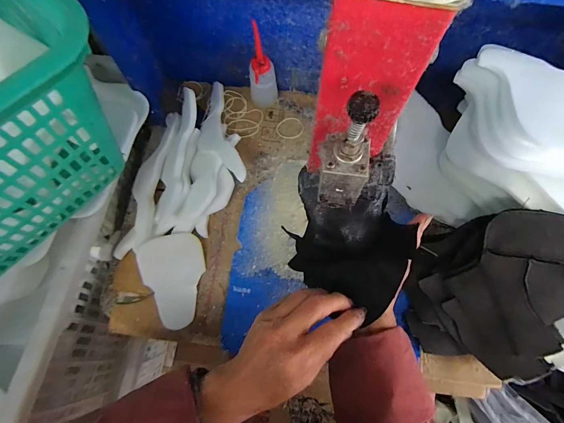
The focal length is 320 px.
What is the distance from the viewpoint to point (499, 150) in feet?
1.28

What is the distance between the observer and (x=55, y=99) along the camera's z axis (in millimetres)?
267

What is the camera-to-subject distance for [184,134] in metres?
0.57

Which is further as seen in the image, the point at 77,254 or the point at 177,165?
the point at 177,165

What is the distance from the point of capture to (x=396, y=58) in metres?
0.18

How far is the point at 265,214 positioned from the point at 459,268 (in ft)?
1.02

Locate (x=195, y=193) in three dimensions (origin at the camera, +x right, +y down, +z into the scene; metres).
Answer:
(-0.145, -0.030, 0.540)

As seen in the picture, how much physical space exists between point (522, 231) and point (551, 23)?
12.04 inches

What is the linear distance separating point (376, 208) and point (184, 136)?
1.253ft

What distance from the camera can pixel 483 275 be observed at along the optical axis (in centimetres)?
44.6

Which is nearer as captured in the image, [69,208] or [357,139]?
[357,139]

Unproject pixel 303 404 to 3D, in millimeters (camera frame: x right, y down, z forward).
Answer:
(35, 316, 525)

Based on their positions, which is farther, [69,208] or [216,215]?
[216,215]

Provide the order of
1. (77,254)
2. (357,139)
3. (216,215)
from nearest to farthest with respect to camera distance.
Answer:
1. (357,139)
2. (77,254)
3. (216,215)

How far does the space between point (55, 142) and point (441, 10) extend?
327 mm

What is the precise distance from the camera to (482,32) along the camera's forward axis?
18.50 inches

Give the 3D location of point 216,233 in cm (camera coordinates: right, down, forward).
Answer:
(-11.1, 3.8, 54.8)

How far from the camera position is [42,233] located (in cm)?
38.8

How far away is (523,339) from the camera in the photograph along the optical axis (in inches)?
17.00

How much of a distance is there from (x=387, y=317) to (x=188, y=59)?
574mm

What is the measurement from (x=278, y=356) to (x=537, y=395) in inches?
28.92

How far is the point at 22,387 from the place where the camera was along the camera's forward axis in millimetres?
385

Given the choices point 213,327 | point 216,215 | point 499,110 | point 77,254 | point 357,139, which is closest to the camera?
point 357,139
